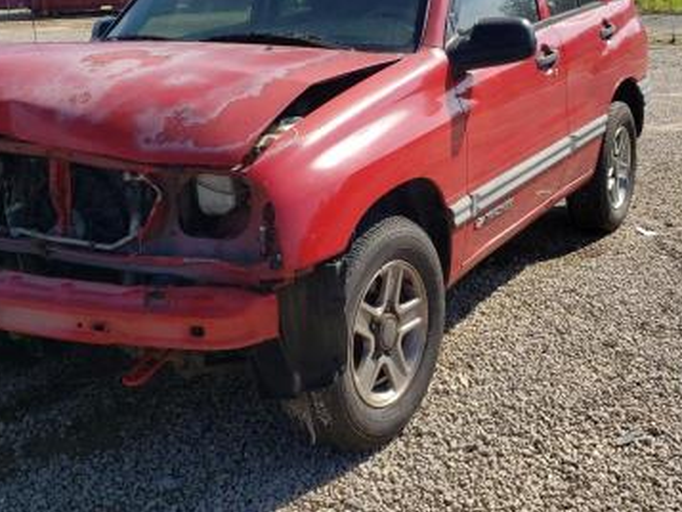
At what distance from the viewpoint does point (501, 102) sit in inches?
169

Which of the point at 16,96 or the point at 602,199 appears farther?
the point at 602,199

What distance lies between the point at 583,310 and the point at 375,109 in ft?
6.55

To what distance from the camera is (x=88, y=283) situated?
10.1ft

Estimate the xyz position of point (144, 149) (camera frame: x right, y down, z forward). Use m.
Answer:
(-0.59, -0.32, 2.95)

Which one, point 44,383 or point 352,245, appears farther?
point 44,383

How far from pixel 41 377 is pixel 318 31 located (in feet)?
6.23

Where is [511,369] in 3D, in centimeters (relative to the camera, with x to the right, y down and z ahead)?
(74, 49, 424)

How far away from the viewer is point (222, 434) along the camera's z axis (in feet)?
12.5

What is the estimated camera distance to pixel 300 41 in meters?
4.04

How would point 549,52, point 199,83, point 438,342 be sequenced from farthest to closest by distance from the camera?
point 549,52
point 438,342
point 199,83

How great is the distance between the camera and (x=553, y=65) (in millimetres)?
4785

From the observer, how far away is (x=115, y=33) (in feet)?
15.2

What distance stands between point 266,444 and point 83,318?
3.33 feet

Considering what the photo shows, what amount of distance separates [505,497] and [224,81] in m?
1.67

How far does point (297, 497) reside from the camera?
3.37 metres

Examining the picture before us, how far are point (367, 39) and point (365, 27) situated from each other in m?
0.09

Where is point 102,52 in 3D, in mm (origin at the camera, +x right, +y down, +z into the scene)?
(-904, -773, 3715)

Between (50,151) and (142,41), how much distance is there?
51.0 inches

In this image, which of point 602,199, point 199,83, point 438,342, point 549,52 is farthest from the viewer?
point 602,199

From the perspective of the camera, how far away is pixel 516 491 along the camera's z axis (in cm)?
332

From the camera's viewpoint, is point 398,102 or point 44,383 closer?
point 398,102

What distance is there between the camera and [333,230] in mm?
3092
